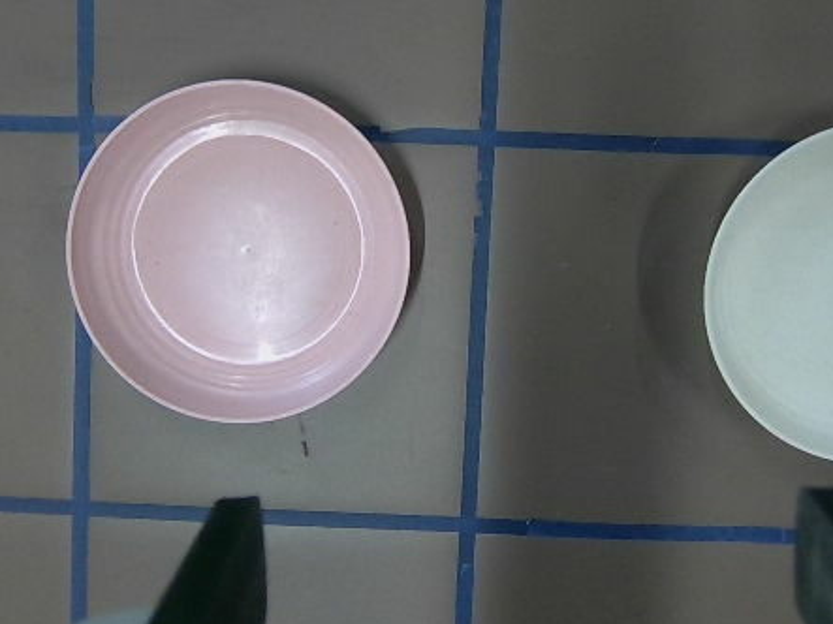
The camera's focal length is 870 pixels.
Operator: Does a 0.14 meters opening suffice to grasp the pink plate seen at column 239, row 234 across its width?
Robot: no
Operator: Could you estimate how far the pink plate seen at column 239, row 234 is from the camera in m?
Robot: approximately 0.529 meters
